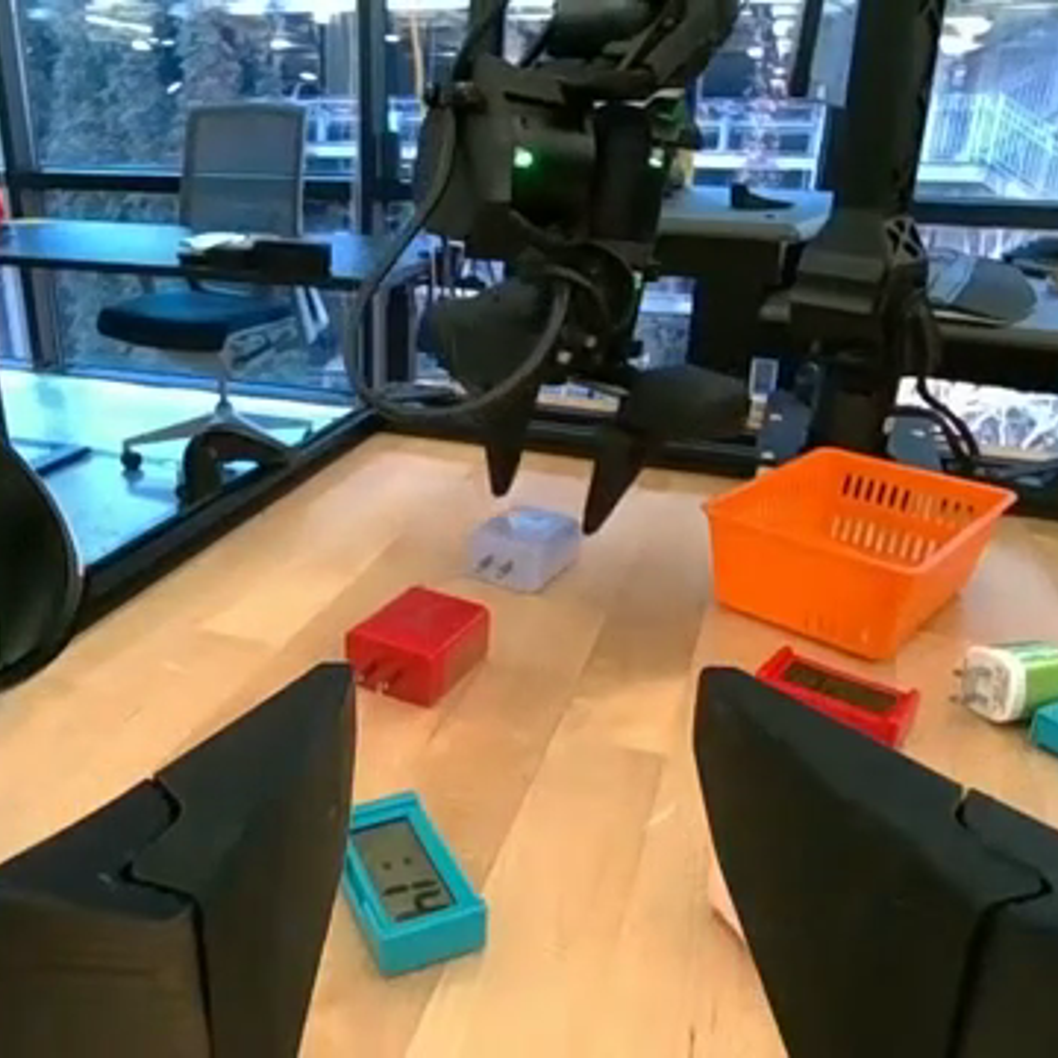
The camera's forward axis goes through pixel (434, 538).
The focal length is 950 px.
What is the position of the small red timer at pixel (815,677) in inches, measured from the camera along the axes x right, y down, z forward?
(6.8, 2.5, 16.9)
